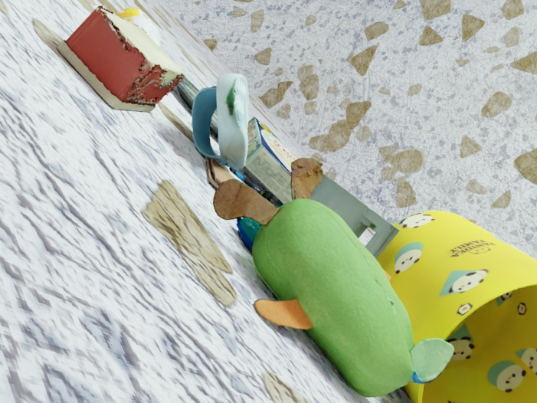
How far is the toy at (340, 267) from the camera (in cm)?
64.7
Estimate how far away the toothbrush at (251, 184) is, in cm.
97.6
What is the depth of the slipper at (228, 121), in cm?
89.6
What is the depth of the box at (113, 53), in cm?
74.7
